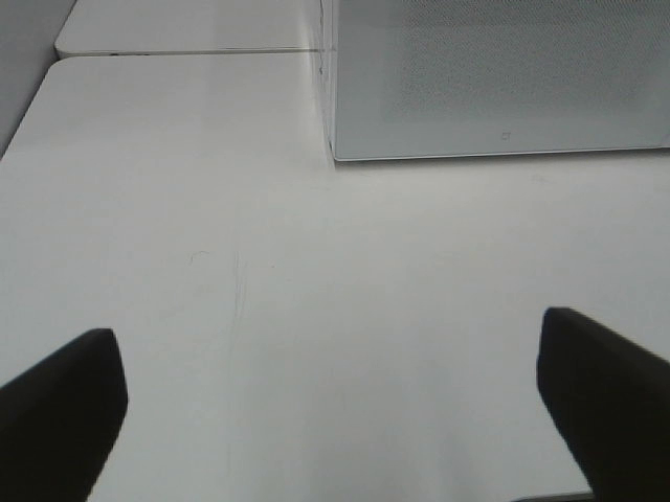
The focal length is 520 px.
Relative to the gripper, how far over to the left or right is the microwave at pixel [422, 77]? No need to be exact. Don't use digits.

right nine centimetres

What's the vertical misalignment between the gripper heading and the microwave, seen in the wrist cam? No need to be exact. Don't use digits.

up three centimetres

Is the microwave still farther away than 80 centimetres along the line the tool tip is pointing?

no

